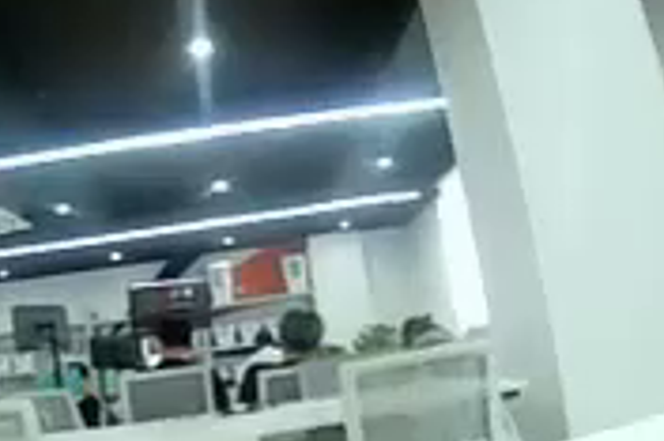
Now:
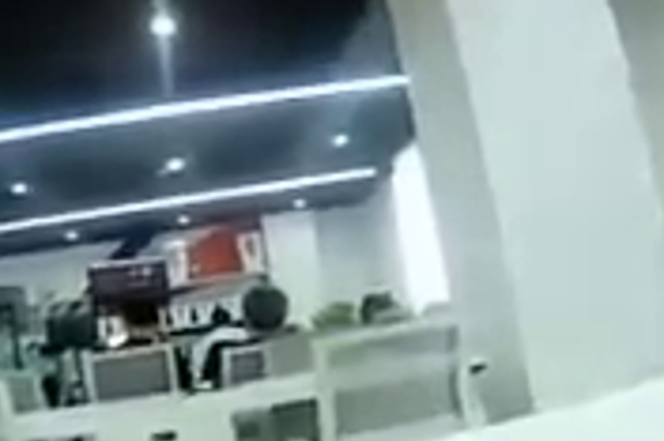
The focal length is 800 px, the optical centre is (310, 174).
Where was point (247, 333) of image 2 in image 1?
[283, 355]
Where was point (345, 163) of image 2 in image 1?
[388, 186]
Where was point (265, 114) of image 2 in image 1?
[308, 137]
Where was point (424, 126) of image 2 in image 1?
[462, 149]
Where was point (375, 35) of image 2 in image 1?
[415, 58]
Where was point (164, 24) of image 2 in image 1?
[200, 46]
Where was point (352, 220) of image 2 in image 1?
[398, 242]
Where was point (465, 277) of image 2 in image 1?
[505, 301]
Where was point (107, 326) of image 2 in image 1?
[148, 346]
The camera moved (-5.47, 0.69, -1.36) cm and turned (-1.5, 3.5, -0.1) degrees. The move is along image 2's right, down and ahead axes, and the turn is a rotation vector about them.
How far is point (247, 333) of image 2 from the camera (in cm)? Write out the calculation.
Match in image 1: (283, 355)
Lens distortion: small
With the camera's turn undone = (283, 355) rotated by (1.5, -3.5, 0.1) degrees = (234, 334)
Disparity in x = 234 − 247 = -13 px
Pixels from centre = 234 − 310 = -76 px
Depth = (focal length × move right − pixels from centre × move ahead) ÷ disparity = (800 × (-5.47) − (-76) × (-1.36)) ÷ (-13) = (-4376 − 103.36) ÷ (-13) = -4479.36 ÷ (-13) = 344.6 cm
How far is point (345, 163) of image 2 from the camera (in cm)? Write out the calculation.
Match in image 1: (388, 186)
Lens distortion: small
With the camera's turn undone = (388, 186) rotated by (1.5, -3.5, 0.1) degrees = (339, 165)
Disparity in x = 339 − 345 = -6 px, too small to triangulate
Estimated depth ≈ 534.2 cm
